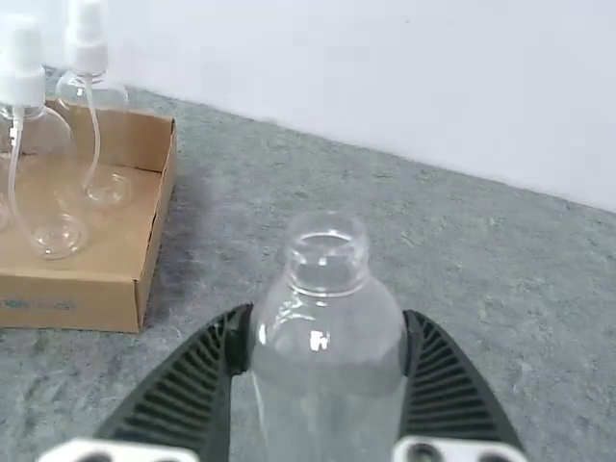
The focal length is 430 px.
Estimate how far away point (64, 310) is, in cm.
23.9
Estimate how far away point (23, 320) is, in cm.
24.3
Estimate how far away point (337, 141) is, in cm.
47.3
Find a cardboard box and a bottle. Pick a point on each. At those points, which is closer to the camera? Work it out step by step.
Cardboard box: at (94, 289), depth ≈ 22.8 cm
Bottle: at (328, 342), depth ≈ 11.3 cm
Comparison: 11.3 < 22.8
Closer: bottle
